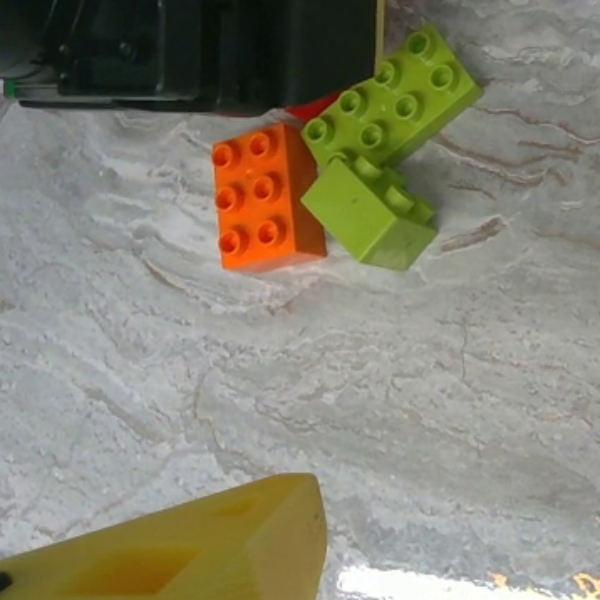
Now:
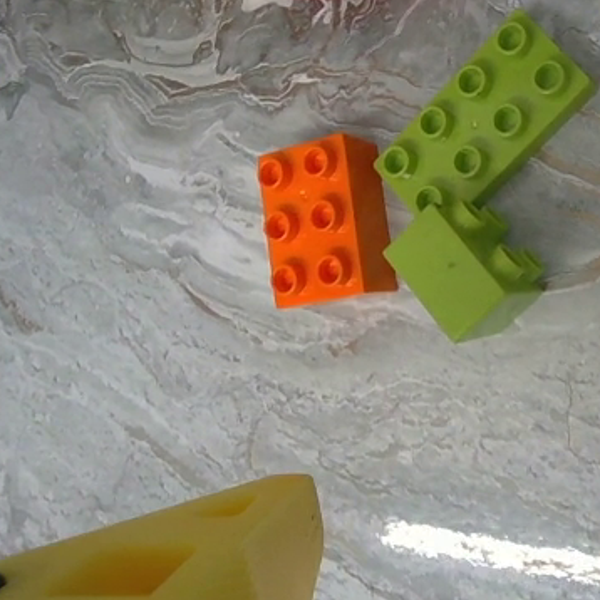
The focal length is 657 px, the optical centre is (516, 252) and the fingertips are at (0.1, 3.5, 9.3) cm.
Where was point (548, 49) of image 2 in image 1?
[446, 55]
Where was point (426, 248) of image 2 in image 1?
[334, 190]
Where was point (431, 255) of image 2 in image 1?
[338, 195]
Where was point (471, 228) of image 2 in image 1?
[371, 176]
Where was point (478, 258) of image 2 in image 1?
[376, 195]
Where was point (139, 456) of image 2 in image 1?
[96, 415]
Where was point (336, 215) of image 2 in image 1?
[274, 188]
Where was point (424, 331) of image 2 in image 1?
[348, 289]
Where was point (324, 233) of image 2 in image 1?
[264, 203]
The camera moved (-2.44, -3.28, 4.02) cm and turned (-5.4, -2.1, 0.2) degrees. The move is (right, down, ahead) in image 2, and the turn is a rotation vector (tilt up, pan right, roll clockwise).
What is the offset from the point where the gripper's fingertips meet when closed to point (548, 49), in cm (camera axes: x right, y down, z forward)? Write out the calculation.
Match in image 1: (446, 55)
Lens distortion: small
With the camera's turn undone = (446, 55) rotated by (5.4, 2.1, -0.2) degrees = (468, -14)
Shift in x = 468 - 548 = -80 px
Pixels from centre = 468 - 516 = -48 px
Depth = (focal length * move right - pixels from centre * move ahead) / shift = (657 * (-2.44) - (-48) * 4.02) / (-80) = (-1603.08 - (-192.96)) / (-80) = -1410.12 / (-80) = 17.6 cm
Right of the camera = (x - centre x) * depth / focal length = (548 - 516) * 17.6 / 657 = 0.9 cm
Down from the camera = (y - centre y) * depth / focal length = (49 - 252) * 17.6 / 657 = -5.4 cm
Offset = (right, down, depth) - fingertips = (0.9, -5.4, 17.6) - (0.1, 3.5, 9.3) = (0.8, -8.9, 8.3) cm
If I closed now, would that point be between the fingertips? no
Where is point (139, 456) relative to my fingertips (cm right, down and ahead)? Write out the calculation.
Match in image 1: (96, 415)
Lens distortion: small
With the camera's turn undone = (96, 415) rotated by (5.4, 2.1, -0.2) degrees = (137, 349)
Shift in y = 349 - 456 = -107 px
Pixels from centre = 349 - 252 = 97 px
Depth = (focal length * move down - pixels from centre * move ahead) / shift = (657 * (-3.28) - 97 * 4.02) / (-107) = (-2154.96 - 389.94) / (-107) = -2544.9 / (-107) = 23.8 cm
Right of the camera: about -13.9 cm
Down from the camera: about 7.5 cm
Offset = (right, down, depth) - fingertips = (-13.9, 7.5, 23.8) - (0.1, 3.5, 9.3) = (-14.0, 4.0, 14.5) cm
If I closed now, would that point be between the fingertips? no
